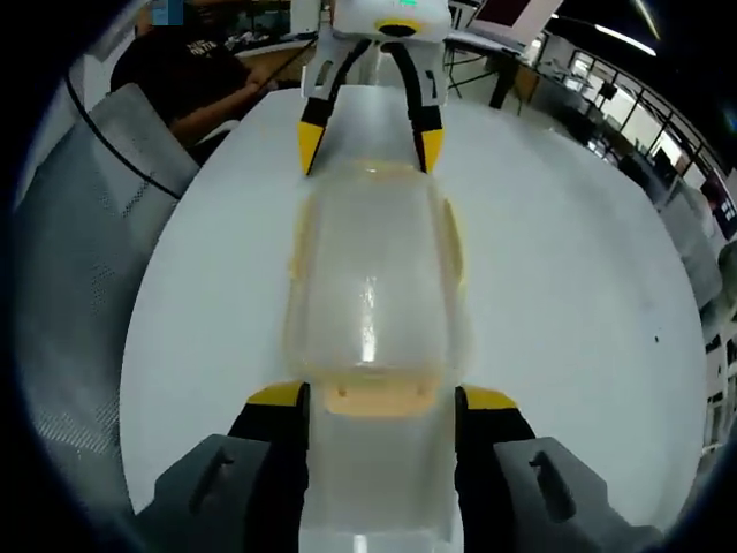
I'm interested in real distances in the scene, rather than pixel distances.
What is the direct line distance between point (261, 224) and point (521, 133)? Straight line: 45.1 cm.
Nearer to camera: point (521, 133), or point (212, 410)? It looks like point (212, 410) is nearer.
Measure point (372, 416) to point (293, 158), straight line. It's about 24.2 cm.
Report the depth difference of point (261, 224) with respect to point (331, 427). Around 6.2 cm, I think.
Of the two, point (293, 158) and point (372, 416), which is closest to the camera? That's point (372, 416).
Point (212, 410) to point (331, 427), how far? The distance is about 7.7 cm.
Tell me how far into the scene point (374, 482) sits, measured from the camera. 10.1 cm or so.
